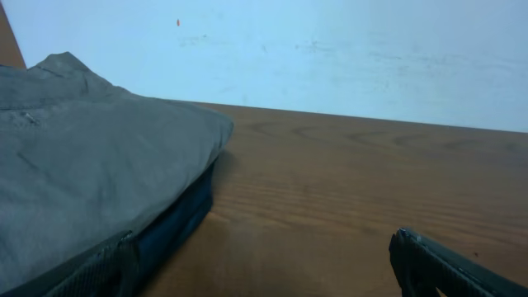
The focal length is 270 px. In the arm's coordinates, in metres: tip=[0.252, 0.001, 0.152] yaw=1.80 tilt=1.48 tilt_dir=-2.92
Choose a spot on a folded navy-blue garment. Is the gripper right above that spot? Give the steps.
Folded navy-blue garment: at (177, 219)
Spot straight below the gripper: below the image
Gap right in the image ≈ -0.069 m
Gap up in the image ≈ 0.112 m
Image right, in the arm's axes = (cos(yaw), sin(yaw)) = (cos(1.80), sin(1.80)) = (-0.227, 0.974)
Image up, in the arm's axes = (-sin(yaw), cos(yaw)) = (-0.974, -0.227)
Move = gap right × image right + gap up × image up = -0.069 × (-0.227, 0.974) + 0.112 × (-0.974, -0.227) = (-0.093, -0.093) m
Target = tip + move = (0.252, 0.001) + (-0.093, -0.093) = (0.159, -0.092) m
Length of the move = √((-0.093)² + (-0.093)²) = 0.132 m
Lined up (within 0.02 m)? 0.132 ≥ 0.02, so no
